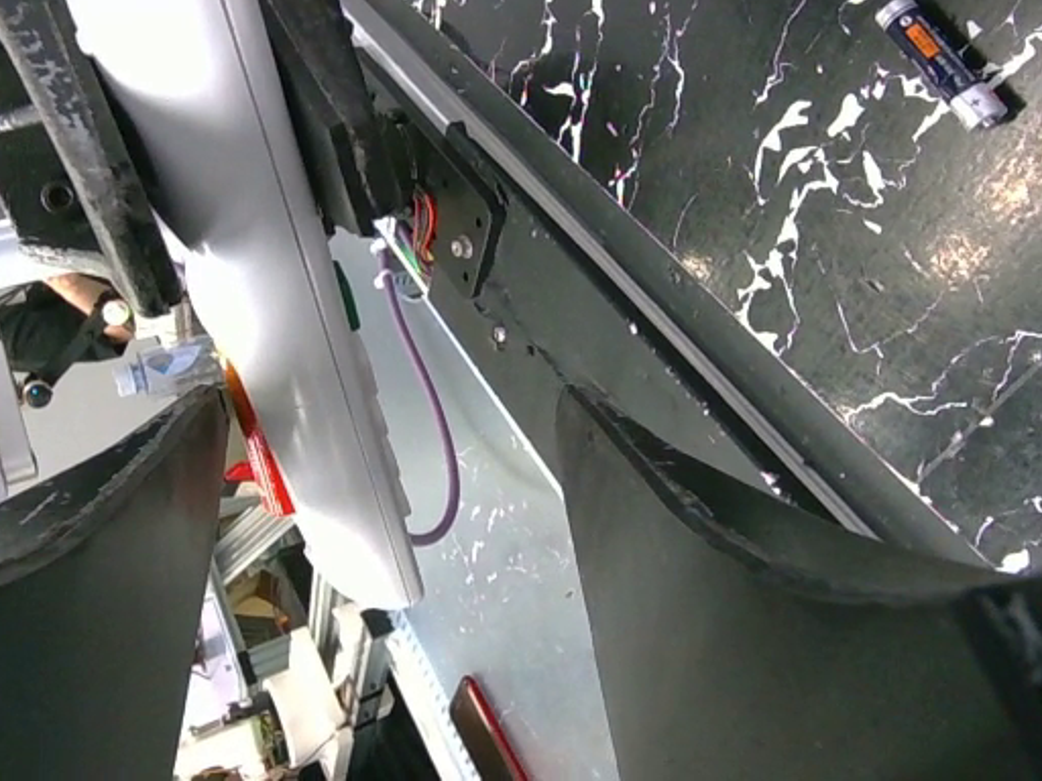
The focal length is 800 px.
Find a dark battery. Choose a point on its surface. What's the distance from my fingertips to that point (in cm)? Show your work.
Where the fingertips would meet: pixel (395, 405), depth ≈ 14.9 cm
Dark battery: pixel (969, 98), depth ≈ 20.8 cm
Ahead = object depth - fingertip depth = 20.8 - 14.9 = 5.9 cm
Right of the fingertips ≈ 15.1 cm
Down from the fingertips ≈ -7.3 cm
Straight-line distance = √(ahead² + right² + down²) = √(5.9² + 15.1² + (-7.3)²) = 17.8 cm
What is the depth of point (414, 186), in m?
0.49
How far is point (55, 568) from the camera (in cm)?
7.4
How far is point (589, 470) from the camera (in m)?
0.12
